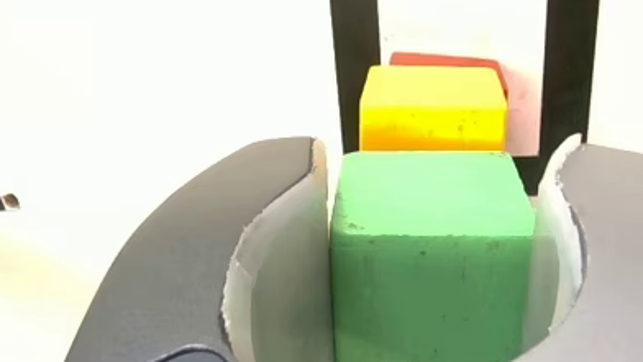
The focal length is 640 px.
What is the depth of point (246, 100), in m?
0.266
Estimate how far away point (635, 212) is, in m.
0.082
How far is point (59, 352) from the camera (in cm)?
35.0
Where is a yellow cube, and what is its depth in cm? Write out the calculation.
Pixel: (417, 108)
Edges: (360, 108), (506, 108)
Size in the image = 506 - 360 = 146 px
Actual size ≈ 3.9 cm
Depth = focal length × actual size / size in the image = 640 × 3.9 / 146 = 17.1 cm
